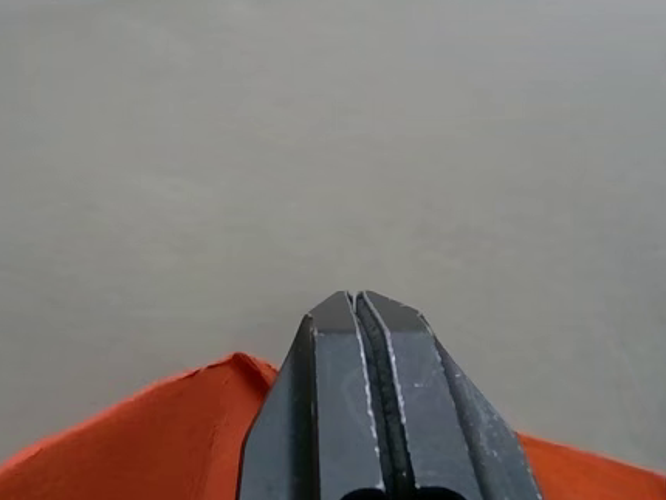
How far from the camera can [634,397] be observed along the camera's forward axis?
104 millimetres

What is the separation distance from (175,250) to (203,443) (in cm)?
3.2

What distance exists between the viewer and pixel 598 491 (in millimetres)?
108

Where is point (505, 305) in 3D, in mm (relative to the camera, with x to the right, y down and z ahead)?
(32, 10, 113)

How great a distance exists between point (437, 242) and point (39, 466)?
0.258ft

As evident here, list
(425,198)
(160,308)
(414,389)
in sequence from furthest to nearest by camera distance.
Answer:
(425,198), (160,308), (414,389)

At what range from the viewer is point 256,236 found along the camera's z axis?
109mm

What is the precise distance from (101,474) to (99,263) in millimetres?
33

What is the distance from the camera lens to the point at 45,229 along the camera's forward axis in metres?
0.100

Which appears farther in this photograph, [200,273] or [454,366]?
[200,273]

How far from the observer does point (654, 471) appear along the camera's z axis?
0.109 metres

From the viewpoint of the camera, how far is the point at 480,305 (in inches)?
4.41

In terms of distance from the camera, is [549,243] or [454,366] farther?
[549,243]

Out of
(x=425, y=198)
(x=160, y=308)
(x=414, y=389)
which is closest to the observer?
(x=414, y=389)

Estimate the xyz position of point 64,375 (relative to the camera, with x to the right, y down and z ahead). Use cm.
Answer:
(-3.8, 1.8, 8.4)

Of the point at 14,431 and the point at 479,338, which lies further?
the point at 479,338

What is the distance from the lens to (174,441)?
9.1 centimetres

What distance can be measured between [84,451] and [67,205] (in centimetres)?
4.2

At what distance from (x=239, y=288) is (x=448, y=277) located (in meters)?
0.040

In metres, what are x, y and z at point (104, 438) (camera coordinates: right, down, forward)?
(-0.034, 0.028, 0.089)

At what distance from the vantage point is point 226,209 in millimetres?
112

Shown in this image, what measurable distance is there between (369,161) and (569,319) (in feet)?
0.164

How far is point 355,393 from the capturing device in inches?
2.45
